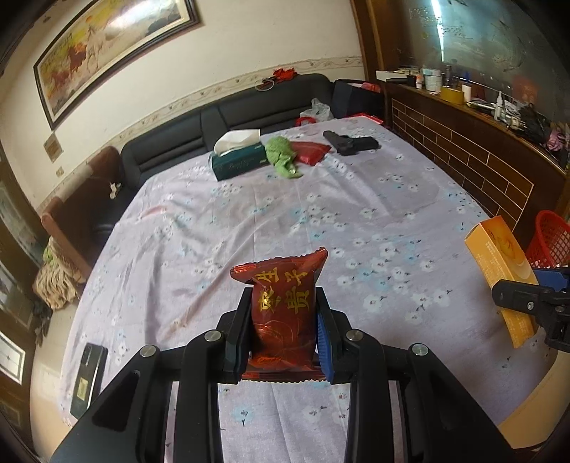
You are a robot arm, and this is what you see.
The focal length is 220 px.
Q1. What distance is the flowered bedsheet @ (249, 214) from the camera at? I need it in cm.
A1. 41.2 cm.

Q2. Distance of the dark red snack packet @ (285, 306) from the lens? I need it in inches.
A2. 3.5 in.

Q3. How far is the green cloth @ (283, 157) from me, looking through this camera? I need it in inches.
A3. 19.0 in.

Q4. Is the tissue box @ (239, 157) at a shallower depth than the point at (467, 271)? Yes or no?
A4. No.

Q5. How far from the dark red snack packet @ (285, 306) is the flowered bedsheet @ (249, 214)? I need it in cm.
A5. 33.7 cm.

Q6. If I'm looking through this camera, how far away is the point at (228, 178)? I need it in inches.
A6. 20.8 in.

